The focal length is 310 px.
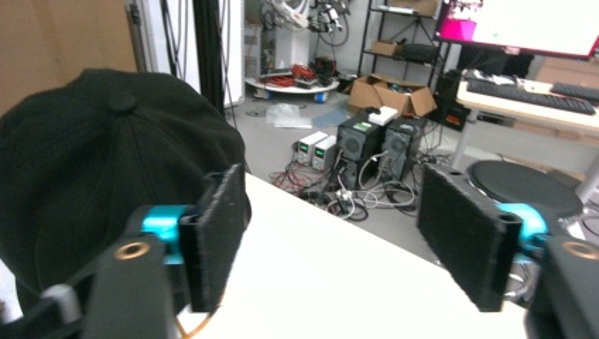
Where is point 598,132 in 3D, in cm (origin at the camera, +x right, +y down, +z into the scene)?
(102.2, -12.7, 104.4)

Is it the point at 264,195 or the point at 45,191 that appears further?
the point at 264,195

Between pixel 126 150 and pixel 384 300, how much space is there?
0.338 m

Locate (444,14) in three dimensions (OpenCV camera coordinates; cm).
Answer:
(71.4, -76.0, 150.1)

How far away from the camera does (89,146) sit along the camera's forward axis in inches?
8.49

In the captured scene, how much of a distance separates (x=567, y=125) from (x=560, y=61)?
3.986 ft

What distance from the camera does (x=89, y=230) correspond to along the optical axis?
21.6cm

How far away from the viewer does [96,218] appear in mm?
216

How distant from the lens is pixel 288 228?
0.489 m

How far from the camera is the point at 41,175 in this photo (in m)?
0.209

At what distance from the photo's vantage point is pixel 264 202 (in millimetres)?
540

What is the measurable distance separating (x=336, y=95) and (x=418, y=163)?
5.244ft

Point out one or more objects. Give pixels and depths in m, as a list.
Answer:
- cap [99, 161]: 0.218 m

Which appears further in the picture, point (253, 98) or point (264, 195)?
point (253, 98)

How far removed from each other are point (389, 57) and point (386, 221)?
2.101 meters

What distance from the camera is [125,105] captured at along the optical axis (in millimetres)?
218

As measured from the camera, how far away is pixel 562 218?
839 millimetres

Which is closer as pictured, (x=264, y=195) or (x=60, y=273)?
(x=60, y=273)
